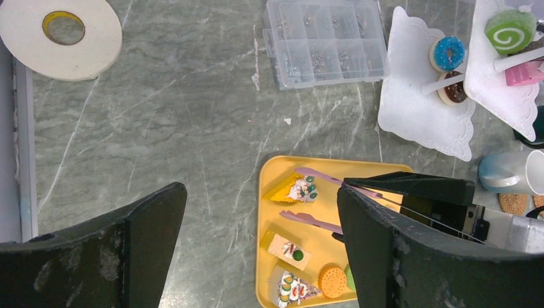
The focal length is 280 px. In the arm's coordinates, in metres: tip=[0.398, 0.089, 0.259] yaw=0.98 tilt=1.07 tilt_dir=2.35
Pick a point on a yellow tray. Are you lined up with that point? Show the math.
Yellow tray: pixel (327, 249)
Going straight down, the gripper lands at: (202, 192)
Error right in the picture ≈ 0.199 m
Error up in the picture ≈ -0.086 m
Picture right, in the arm's axes = (cos(yaw), sin(yaw)) = (cos(0.98), sin(0.98)) = (0.557, 0.830)
Picture up, in the arm's axes = (-sin(yaw), cos(yaw)) = (-0.830, 0.557)
Move = error right × picture right + error up × picture up = 0.199 × (0.557, 0.830) + (-0.086) × (-0.830, 0.557) = (0.182, 0.117) m
Goal = tip + move = (0.398, 0.089) + (0.182, 0.117) = (0.580, 0.206) m
Distance to move = √(0.182² + 0.117²) = 0.216 m
Lined up (within 0.02 m)? 0.216 ≥ 0.02, so no
